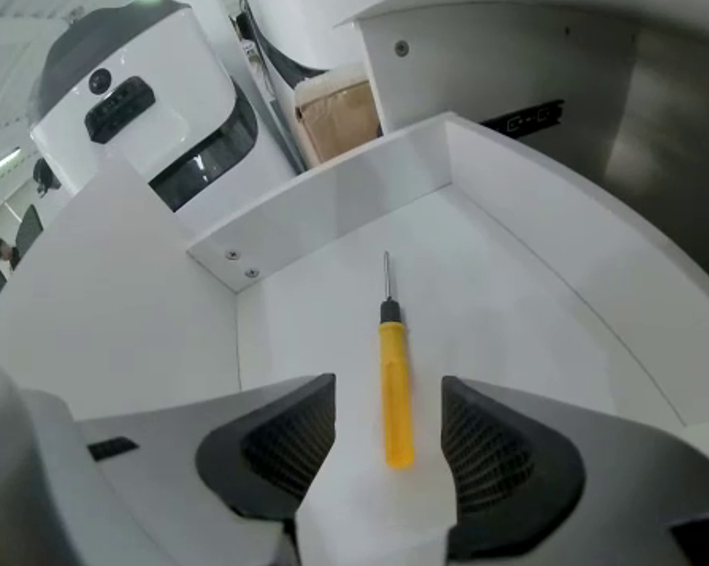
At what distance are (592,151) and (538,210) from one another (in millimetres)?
378

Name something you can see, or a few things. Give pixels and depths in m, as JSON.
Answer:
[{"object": "open white drawer", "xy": [516, 279], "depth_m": 0.168}, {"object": "screwdriver", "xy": [397, 390], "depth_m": 0.151}]

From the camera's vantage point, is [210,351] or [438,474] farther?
[210,351]

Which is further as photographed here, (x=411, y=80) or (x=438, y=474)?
(x=411, y=80)

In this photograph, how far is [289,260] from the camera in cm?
26.9

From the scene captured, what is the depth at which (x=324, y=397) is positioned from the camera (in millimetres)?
104

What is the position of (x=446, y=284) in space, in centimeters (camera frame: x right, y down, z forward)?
(7.7, 0.2, 19.1)

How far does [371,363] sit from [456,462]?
0.098 m

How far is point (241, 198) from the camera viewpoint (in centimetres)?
62.3

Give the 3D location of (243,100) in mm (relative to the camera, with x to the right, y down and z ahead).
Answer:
(-310, -471, 517)

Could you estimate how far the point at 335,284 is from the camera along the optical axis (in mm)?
235

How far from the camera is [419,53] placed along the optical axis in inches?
6.19

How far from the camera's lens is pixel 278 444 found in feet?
0.243

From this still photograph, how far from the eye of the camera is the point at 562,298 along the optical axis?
14.2cm

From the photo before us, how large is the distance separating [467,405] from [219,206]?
702mm

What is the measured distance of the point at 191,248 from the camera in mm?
221

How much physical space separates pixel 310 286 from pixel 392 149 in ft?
0.516

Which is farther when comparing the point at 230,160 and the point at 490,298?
the point at 230,160
